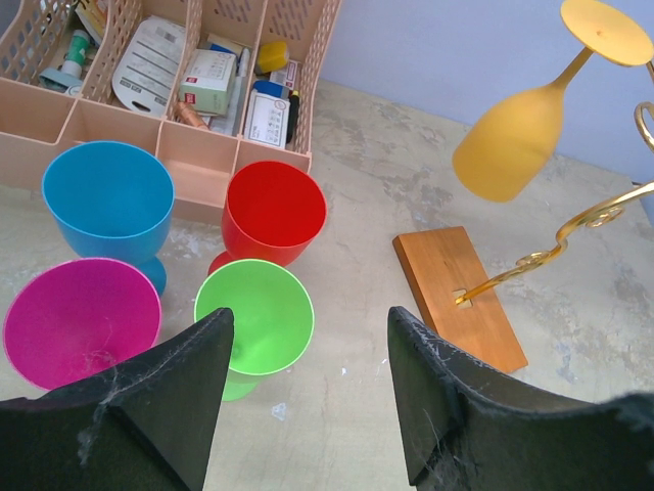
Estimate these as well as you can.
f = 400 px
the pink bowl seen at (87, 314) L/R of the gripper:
left
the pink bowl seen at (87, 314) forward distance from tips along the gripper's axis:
7.8 cm
